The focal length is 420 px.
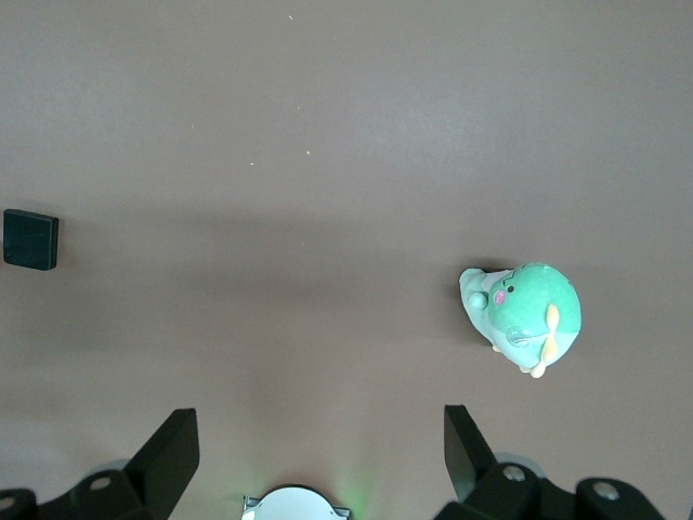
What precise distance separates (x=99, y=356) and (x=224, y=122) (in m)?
0.436

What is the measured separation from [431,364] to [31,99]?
71.2cm

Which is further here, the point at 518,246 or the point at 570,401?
the point at 570,401

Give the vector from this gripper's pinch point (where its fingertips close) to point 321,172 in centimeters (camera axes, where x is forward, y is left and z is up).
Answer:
(44.1, 3.0, 18.8)

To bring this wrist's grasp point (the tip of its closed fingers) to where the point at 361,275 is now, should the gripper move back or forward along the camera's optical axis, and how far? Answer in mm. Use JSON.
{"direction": "forward", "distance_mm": 474}

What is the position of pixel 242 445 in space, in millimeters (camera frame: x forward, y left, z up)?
(713, 183, -315)

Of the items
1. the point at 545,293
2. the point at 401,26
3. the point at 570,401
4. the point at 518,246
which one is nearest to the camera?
the point at 545,293

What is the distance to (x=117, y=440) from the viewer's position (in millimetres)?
721

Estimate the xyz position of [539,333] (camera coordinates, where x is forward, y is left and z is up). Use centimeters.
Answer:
(46.0, -21.0, -7.9)

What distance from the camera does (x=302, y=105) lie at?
0.585 metres

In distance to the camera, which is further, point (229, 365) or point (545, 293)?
point (229, 365)

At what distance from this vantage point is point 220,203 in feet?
2.036

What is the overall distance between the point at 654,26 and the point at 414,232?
41.0 centimetres

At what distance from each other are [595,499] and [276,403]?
650 mm

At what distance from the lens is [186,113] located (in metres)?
0.593

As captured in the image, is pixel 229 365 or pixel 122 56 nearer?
pixel 122 56

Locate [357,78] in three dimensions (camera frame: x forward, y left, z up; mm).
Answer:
(574, -12, 252)

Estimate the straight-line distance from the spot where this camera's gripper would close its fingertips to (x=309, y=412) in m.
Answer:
0.565

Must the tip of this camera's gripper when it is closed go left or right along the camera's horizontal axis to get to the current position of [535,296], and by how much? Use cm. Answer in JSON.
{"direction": "right", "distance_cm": 21.7}

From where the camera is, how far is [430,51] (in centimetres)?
56.3

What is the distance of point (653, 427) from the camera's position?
67.5cm

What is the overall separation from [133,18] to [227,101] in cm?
16.5

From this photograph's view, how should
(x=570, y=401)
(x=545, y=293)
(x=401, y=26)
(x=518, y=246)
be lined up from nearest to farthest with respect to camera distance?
(x=545, y=293) < (x=401, y=26) < (x=518, y=246) < (x=570, y=401)

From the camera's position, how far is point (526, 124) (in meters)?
0.579

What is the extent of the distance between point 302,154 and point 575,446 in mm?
645

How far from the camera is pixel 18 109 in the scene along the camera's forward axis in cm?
60.1

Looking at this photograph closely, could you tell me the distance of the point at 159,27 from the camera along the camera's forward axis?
22.41 inches
